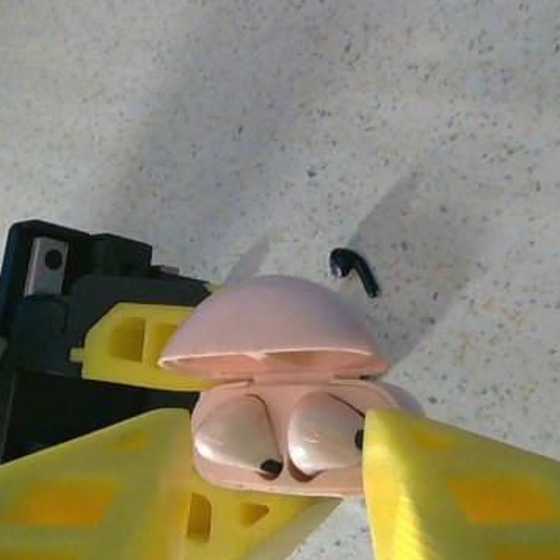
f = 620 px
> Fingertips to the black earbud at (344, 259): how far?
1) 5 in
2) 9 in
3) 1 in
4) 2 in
2
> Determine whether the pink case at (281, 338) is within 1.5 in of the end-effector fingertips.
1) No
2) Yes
2
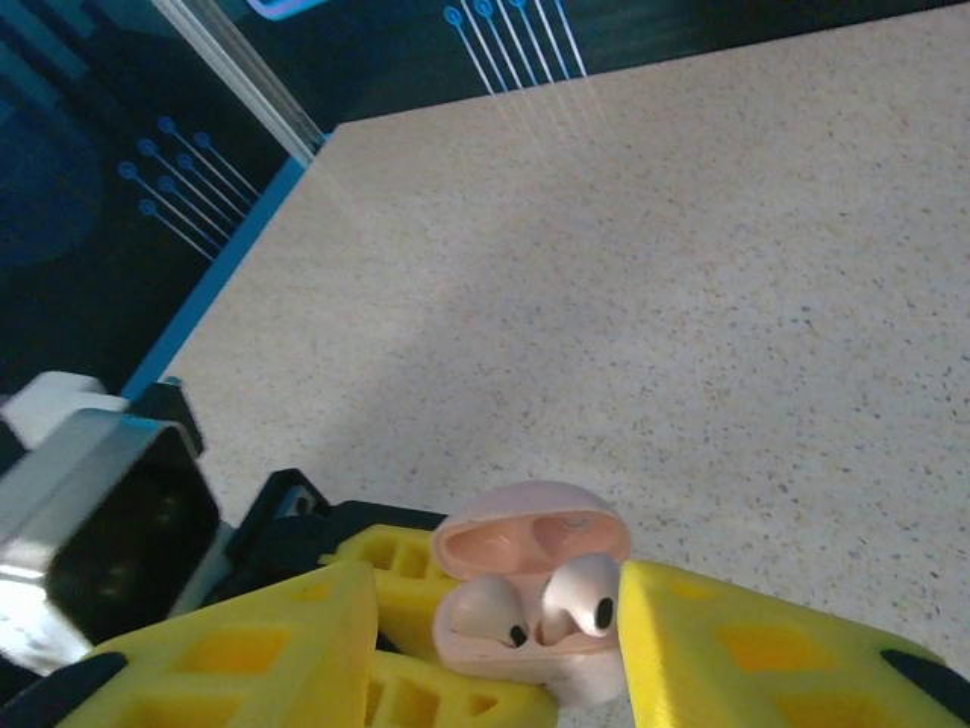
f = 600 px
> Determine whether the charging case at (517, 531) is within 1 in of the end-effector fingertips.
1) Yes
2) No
2
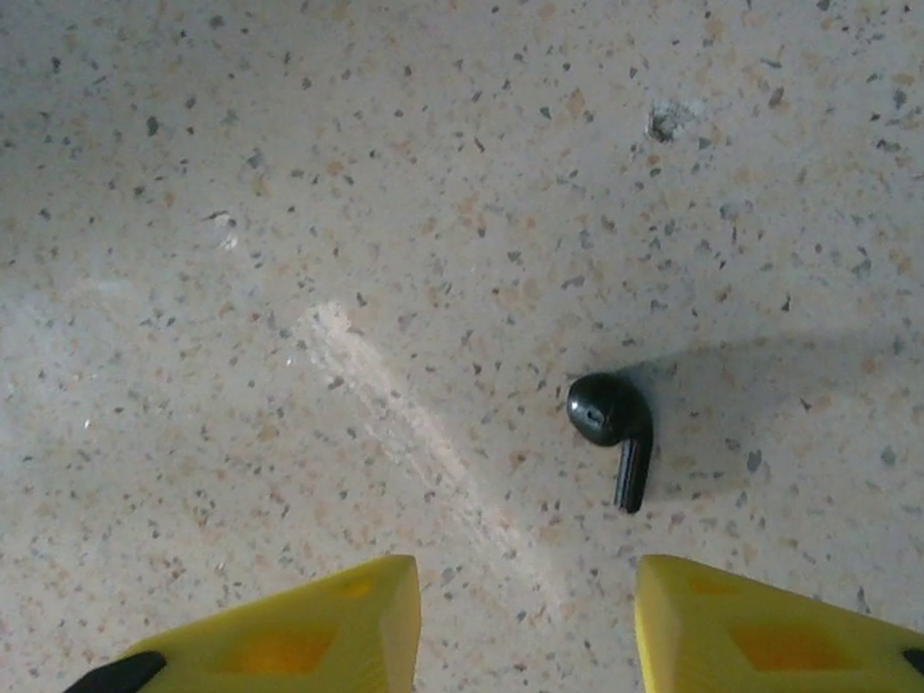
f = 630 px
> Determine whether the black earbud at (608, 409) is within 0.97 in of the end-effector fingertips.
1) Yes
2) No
2
